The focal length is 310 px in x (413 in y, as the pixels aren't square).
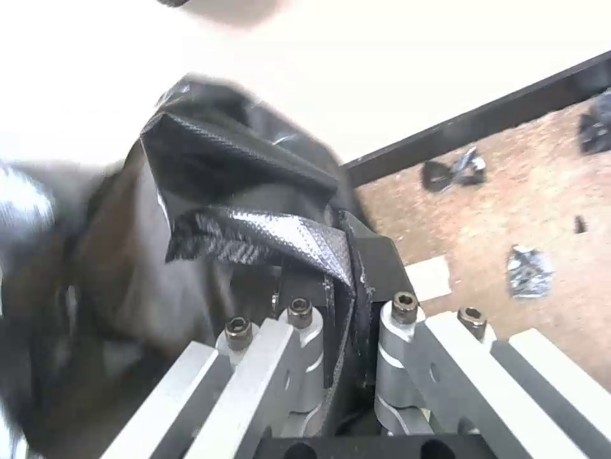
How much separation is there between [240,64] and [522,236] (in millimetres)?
470

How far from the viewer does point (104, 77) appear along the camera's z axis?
1.482ft

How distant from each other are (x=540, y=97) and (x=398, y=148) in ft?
0.76

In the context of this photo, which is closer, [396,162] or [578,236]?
[578,236]

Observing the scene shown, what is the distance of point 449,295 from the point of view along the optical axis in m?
0.48

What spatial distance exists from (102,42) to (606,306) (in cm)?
72.3

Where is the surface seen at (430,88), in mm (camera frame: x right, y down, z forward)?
(203, -171, 497)

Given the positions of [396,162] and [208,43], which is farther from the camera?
[396,162]

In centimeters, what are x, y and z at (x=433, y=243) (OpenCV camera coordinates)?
(22.0, 2.0, 52.7)

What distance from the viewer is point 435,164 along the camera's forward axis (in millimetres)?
574

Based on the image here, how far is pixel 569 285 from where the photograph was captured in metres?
0.41

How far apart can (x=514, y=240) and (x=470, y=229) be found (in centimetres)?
6.4

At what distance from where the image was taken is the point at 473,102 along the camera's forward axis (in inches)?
20.26

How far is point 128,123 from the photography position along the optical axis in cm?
51.1

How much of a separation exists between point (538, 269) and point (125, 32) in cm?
63.2

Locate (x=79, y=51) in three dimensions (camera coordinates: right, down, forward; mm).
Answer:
(-319, -186, 424)

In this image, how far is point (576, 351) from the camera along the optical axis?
1.274 ft

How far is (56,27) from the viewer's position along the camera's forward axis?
402 mm

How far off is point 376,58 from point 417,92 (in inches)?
3.62

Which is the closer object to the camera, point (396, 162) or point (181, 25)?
point (181, 25)

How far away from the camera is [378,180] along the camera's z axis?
2.036 ft
